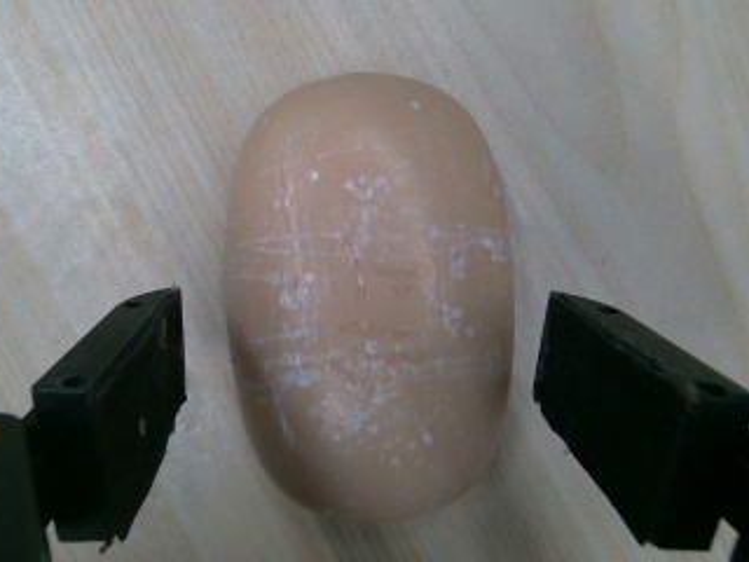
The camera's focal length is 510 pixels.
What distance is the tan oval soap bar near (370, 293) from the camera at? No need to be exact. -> Somewhere near 93 millimetres.
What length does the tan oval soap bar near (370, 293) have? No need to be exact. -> I'd say 88 millimetres.
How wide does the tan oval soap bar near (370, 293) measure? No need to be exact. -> Just about 55 millimetres.
